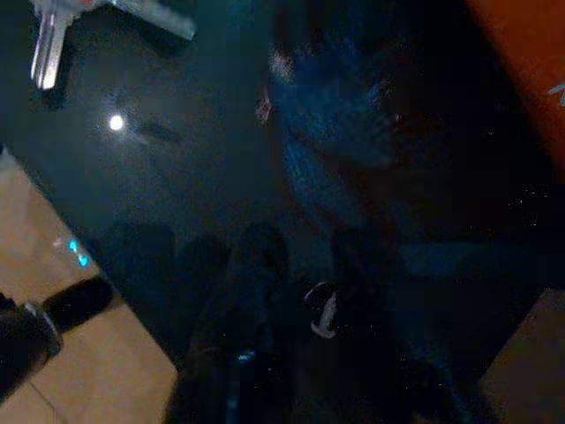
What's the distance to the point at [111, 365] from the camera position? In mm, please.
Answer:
around 611 mm
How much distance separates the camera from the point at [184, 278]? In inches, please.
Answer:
around 5 in
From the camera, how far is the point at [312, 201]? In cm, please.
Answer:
around 14 cm
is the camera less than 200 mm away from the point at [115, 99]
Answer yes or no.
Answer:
yes
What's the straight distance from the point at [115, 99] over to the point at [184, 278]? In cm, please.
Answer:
around 7 cm
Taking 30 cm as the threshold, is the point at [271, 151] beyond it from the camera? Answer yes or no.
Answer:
no
